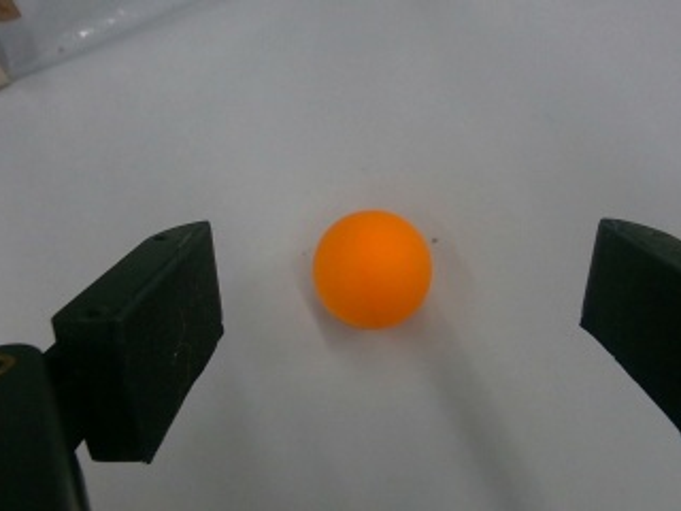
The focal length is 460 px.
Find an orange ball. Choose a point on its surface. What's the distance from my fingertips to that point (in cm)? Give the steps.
Where the fingertips would meet: pixel (406, 282), depth ~ 11.2 cm
Orange ball: pixel (371, 258), depth ~ 14.2 cm
Ahead = object depth - fingertip depth = 14.2 - 11.2 = 3.0 cm
Right of the fingertips ~ -0.8 cm
Down from the fingertips ~ -0.5 cm
Distance = sqrt(ahead**2 + right**2 + down**2) = sqrt(3.0**2 + (-0.8)**2 + (-0.5)**2) = 3.1 cm
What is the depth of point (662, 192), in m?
0.191
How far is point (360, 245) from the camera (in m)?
0.144
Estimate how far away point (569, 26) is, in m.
0.217
